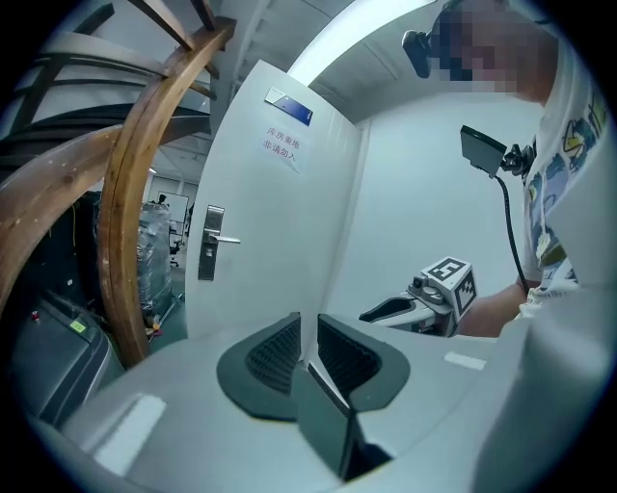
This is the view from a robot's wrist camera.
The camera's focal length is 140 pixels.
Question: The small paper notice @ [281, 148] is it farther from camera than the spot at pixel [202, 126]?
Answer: No

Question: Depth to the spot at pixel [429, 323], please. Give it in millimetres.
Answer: 167 mm

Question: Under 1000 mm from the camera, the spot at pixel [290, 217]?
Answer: Yes

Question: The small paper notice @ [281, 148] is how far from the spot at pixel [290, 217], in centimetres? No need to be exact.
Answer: 36 cm

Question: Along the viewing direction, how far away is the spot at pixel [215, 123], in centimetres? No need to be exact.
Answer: 146 cm

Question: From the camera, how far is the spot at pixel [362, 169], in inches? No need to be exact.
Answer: 36 in

